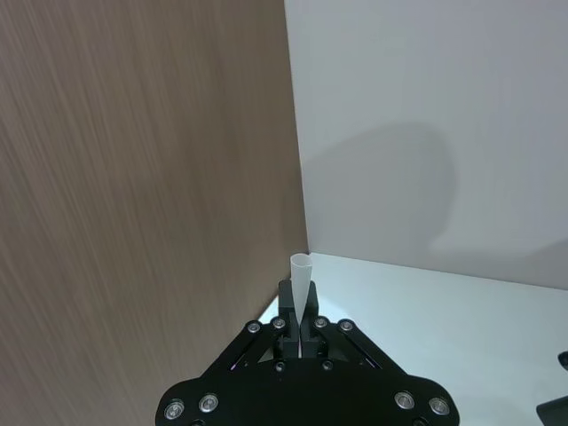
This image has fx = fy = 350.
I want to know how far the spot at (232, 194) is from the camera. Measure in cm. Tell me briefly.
From where the picture was taken, the spot at (232, 194) is about 46.8 cm away.

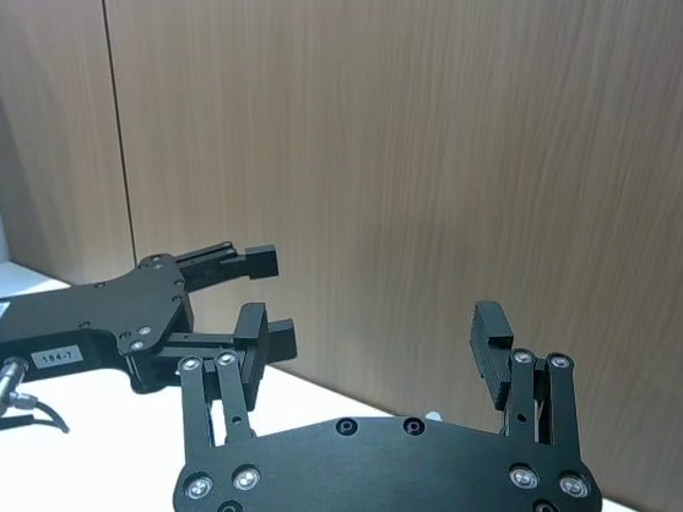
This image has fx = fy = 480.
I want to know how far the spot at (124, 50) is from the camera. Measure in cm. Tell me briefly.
From where the picture was taken, the spot at (124, 50) is about 57.9 cm away.

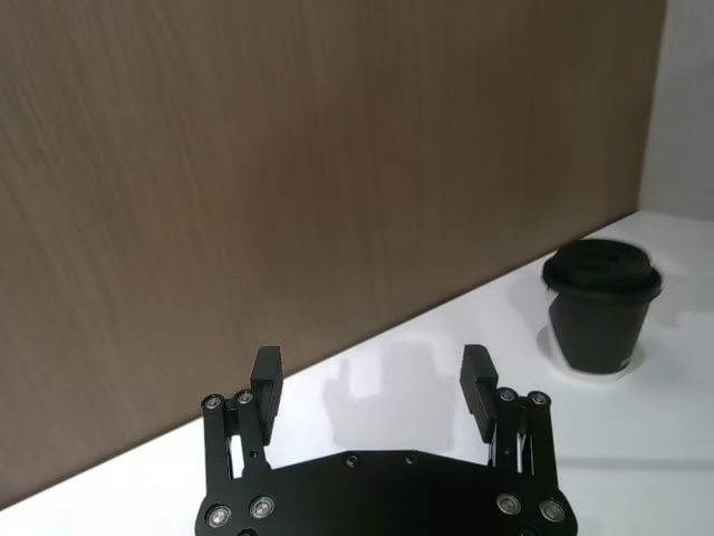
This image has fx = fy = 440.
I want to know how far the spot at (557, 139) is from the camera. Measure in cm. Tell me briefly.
From where the picture was taken, the spot at (557, 139) is about 55.5 cm away.

